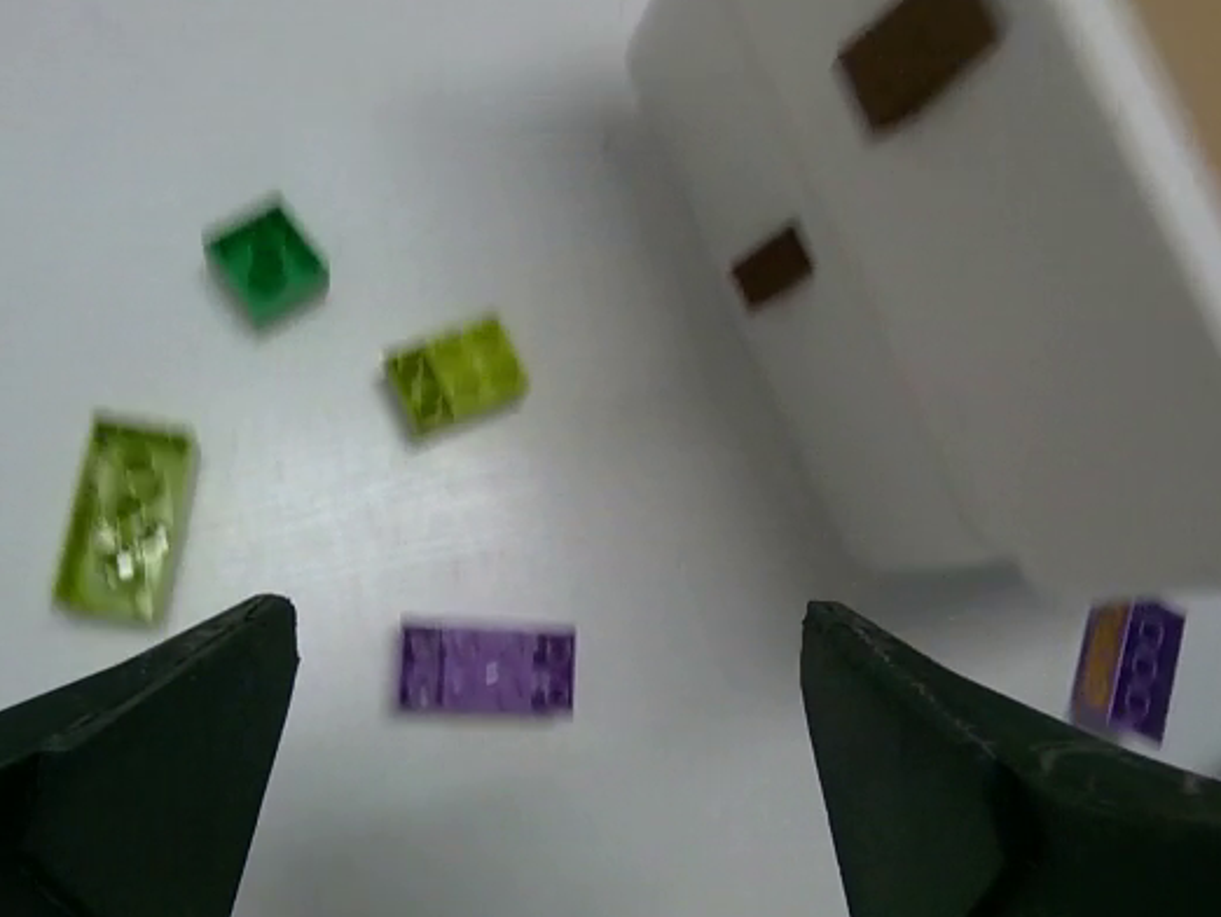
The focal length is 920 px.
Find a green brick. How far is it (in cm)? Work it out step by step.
Location: (129, 513)
Edge pixels: (105, 619), (147, 427)
Span in pixels = sqrt((147 - 105)^2 + (619 - 427)^2) = 197 px
Real span: about 6.4 cm
Distance = focal length * real span / span in pixels = 920 * 6.4 / 197 = 29.9 cm
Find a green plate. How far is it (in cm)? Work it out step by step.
Location: (461, 377)
Edge pixels: (399, 399), (516, 353)
Span in pixels = sqrt((516 - 399)^2 + (399 - 353)^2) = 126 px
Real span: about 4.8 cm
Distance = focal length * real span / span in pixels = 920 * 4.8 / 126 = 35.0 cm
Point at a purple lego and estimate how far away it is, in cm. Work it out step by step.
Location: (461, 670)
Edge pixels: (401, 667), (572, 672)
Span in pixels = sqrt((572 - 401)^2 + (672 - 667)^2) = 171 px
Real span: about 6.1 cm
Distance = focal length * real span / span in pixels = 920 * 6.1 / 171 = 32.8 cm
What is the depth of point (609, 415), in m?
0.374
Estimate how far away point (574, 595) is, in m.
0.358
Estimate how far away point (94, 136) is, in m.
0.335
